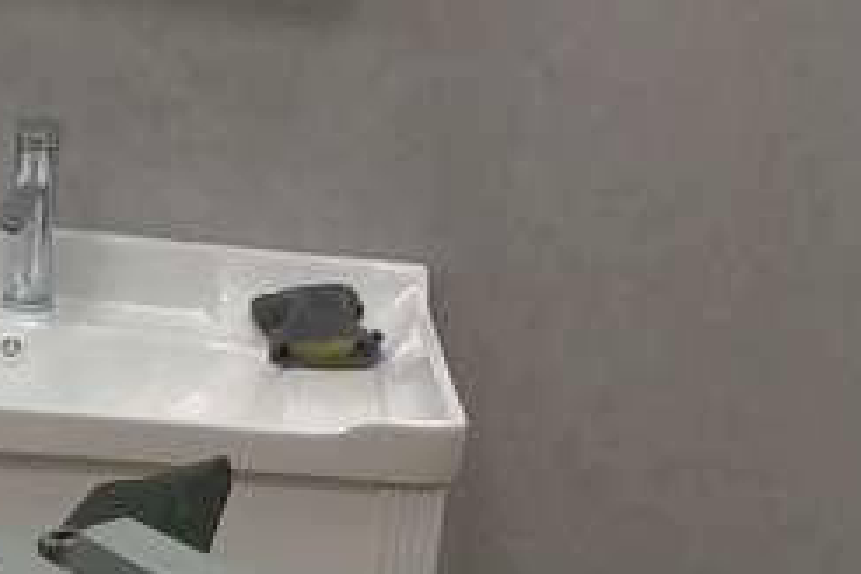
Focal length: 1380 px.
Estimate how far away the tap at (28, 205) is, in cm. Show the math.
Real size ≈ 18.2 cm
Edge pixels: (24, 309), (32, 120)
Size in pixels = √((32 - 24)² + (309 - 120)²) = 189 px
Distance = focal length × real size / size in pixels = 1380 × 18.2 / 189 = 132.9 cm
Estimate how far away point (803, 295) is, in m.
1.440
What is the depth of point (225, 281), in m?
1.346
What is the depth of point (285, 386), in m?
1.167
